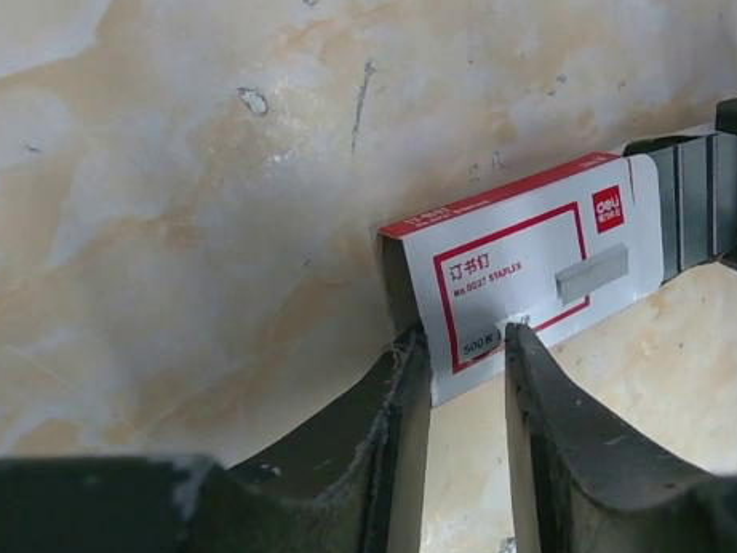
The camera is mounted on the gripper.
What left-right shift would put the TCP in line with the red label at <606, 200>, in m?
right 0.034 m
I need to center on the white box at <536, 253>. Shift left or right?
right
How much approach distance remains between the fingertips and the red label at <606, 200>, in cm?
3.6 cm
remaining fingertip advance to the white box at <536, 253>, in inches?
0.8 in
